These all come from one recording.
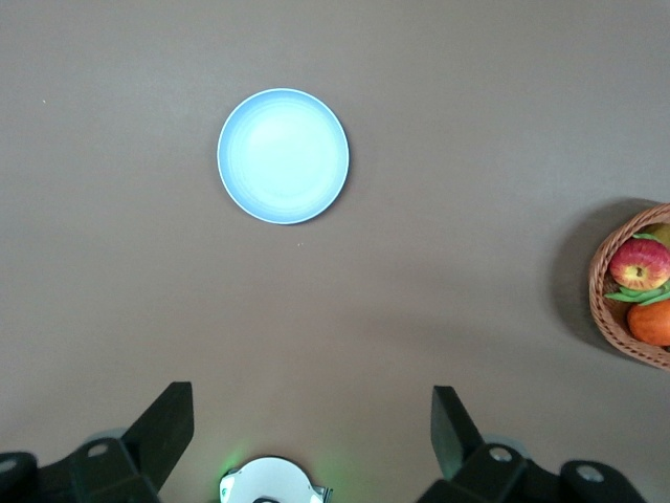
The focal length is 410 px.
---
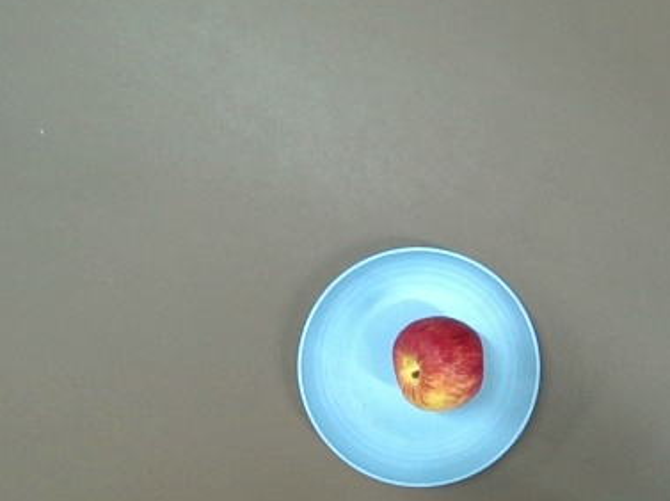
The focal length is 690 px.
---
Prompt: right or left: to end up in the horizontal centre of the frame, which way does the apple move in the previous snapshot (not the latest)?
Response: left

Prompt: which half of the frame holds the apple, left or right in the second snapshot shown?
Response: right

